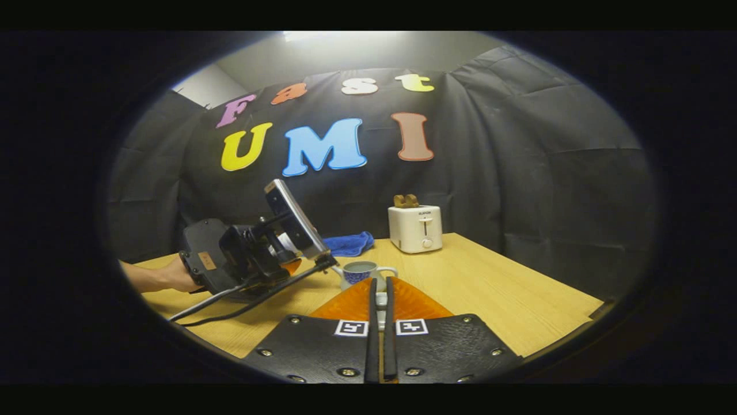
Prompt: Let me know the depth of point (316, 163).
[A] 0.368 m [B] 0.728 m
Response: [B] 0.728 m

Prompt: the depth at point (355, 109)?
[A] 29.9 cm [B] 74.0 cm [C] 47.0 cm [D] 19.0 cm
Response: [B] 74.0 cm

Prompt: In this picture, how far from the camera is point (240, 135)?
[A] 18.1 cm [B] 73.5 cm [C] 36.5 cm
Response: [B] 73.5 cm

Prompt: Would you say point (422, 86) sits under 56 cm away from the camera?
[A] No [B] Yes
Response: [A] No

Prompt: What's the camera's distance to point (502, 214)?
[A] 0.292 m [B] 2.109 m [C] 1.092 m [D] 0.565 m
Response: [D] 0.565 m

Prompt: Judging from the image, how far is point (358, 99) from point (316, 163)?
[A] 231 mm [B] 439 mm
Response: [B] 439 mm

